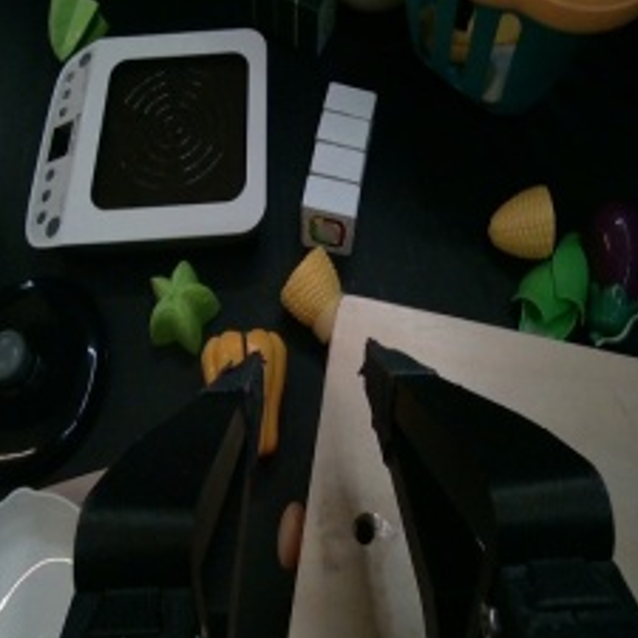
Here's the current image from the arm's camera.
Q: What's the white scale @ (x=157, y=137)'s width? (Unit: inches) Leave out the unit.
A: 7.0
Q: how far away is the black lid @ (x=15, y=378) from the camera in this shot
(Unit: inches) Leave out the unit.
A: 10.8
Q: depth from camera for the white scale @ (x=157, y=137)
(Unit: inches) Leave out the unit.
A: 13.0
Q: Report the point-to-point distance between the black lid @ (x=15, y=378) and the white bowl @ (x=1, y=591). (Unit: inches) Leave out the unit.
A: 3.6
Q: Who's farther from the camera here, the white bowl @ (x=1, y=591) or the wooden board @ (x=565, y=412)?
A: white bowl
